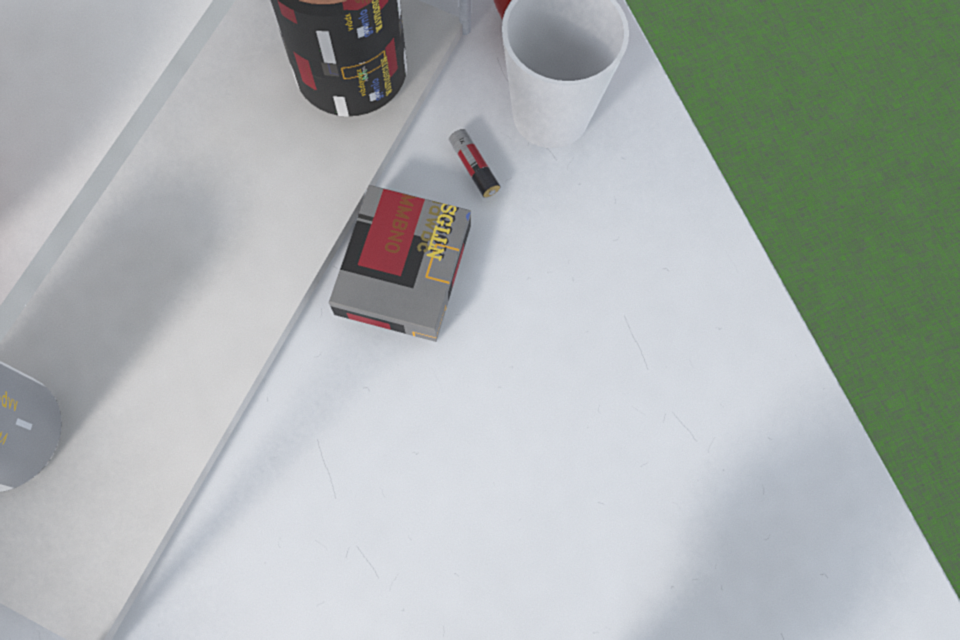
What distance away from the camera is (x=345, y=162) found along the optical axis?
603 mm

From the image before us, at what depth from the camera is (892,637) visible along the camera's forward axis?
20.63 inches

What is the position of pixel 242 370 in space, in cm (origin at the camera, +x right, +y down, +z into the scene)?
(-15.1, 3.2, 55.6)

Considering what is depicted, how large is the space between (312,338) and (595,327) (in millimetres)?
187

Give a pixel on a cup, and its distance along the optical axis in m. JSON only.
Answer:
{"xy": [560, 55], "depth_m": 0.609}

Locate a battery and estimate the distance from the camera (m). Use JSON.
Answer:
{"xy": [474, 163], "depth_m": 0.602}

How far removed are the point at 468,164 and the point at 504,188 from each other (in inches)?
1.20

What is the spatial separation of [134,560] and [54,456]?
84 mm

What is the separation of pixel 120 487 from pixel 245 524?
3.09 inches

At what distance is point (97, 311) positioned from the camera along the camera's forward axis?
1.861 ft

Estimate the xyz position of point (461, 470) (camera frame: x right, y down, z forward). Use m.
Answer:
(-0.012, 0.095, 0.551)

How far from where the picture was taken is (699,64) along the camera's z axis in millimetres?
1549

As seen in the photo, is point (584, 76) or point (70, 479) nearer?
point (70, 479)

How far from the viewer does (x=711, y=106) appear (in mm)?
1523

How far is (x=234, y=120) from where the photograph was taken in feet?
2.007

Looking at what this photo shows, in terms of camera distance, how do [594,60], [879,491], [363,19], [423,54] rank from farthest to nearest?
[423,54] → [594,60] → [879,491] → [363,19]

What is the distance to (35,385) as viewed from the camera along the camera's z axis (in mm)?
524

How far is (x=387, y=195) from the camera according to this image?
57.9 centimetres

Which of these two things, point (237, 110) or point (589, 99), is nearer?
point (589, 99)
